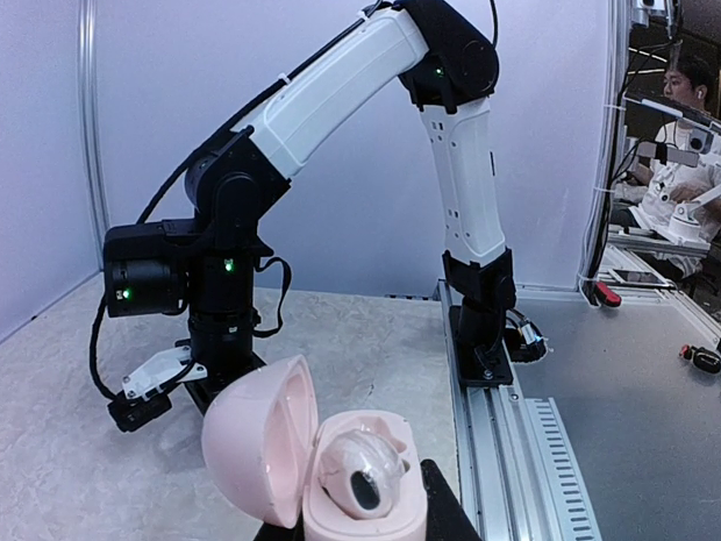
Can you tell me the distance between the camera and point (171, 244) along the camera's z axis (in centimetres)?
28.5

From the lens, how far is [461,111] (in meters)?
0.372

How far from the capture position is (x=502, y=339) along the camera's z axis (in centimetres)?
53.6

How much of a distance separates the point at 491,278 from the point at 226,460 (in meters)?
0.466

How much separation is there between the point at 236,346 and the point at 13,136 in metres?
0.620

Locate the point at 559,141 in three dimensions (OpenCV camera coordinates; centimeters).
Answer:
(35.1, -22.8, 64.2)

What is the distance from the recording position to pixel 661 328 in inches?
23.47

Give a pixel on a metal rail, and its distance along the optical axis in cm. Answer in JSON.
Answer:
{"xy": [508, 438], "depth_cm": 39.6}

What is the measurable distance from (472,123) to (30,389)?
63.3 cm

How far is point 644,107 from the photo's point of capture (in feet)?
1.804

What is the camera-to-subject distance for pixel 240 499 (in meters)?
0.061

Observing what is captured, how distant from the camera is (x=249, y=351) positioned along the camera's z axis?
0.347 meters

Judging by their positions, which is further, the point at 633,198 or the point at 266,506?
the point at 633,198

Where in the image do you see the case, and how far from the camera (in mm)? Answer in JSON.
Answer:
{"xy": [370, 524], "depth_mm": 60}

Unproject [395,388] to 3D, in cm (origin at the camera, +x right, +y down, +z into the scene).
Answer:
(4.3, 14.2, 48.2)

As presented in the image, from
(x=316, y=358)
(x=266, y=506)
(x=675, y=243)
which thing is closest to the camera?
(x=266, y=506)

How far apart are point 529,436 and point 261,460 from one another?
1.367 ft

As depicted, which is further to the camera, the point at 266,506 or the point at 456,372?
the point at 456,372

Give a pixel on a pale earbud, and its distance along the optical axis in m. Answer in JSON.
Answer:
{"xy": [359, 465], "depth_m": 0.065}

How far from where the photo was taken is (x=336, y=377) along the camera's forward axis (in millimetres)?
497

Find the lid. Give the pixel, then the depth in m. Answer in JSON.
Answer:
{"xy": [255, 442], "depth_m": 0.061}
